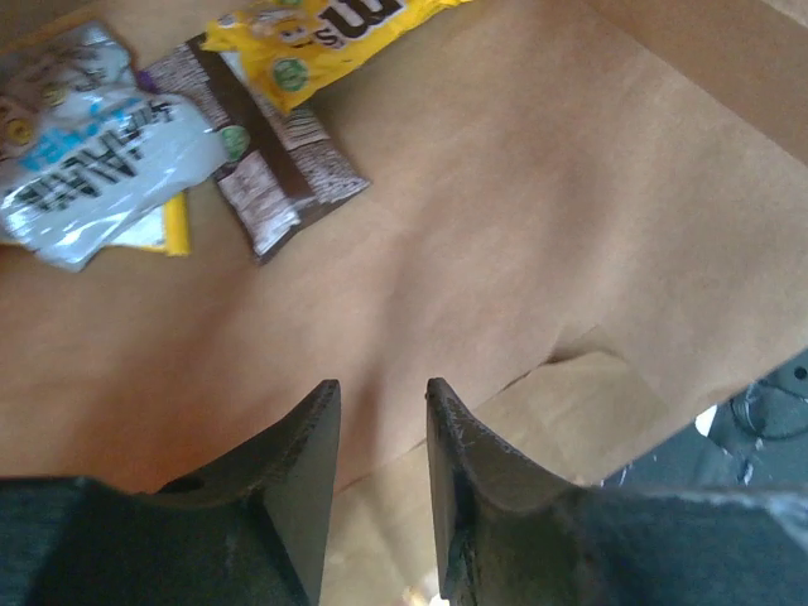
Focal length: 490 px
Query: Tell me whether the dark brown wrapper near (272, 166) is left or right of the end effector.
Result: left
Query: Locate a yellow candy pack and estimate the distance from the camera (centimeters).
Result: (330, 30), 23 centimetres
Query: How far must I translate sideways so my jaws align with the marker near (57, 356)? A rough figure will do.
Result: This image doesn't seem to have a marker in it.
Query: Point to the white-blue wrapper, then give the depth in centimeters.
Result: (95, 152), 21 centimetres
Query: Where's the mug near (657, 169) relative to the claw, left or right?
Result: I can't spot any mug.
